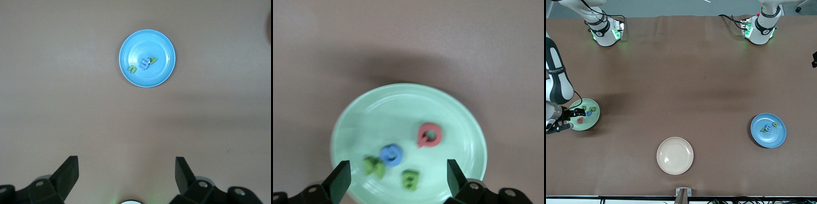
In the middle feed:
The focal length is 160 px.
The lateral move that lines the hand up with the red letter seen at <429, 135> is 1.5 inches to the right.
From the lens, the red letter seen at <429, 135> is about 8.6 inches away.
The forward offset of the plate seen at <391, 110> from the gripper's fingertips along the gripper's axis is 2.3 inches.
